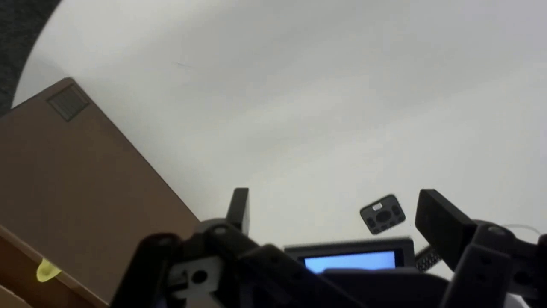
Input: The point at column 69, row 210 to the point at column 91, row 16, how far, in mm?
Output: Best guess: 282 millimetres.
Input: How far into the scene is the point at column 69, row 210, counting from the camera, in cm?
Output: It's roughly 36.9 centimetres from the lens.
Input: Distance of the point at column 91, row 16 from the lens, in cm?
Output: 45.6 centimetres from the camera.
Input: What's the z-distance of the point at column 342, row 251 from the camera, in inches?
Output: It's 28.7 inches away.
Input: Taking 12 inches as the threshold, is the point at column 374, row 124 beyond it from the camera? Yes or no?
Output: yes
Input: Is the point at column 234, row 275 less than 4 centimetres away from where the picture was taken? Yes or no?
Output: no
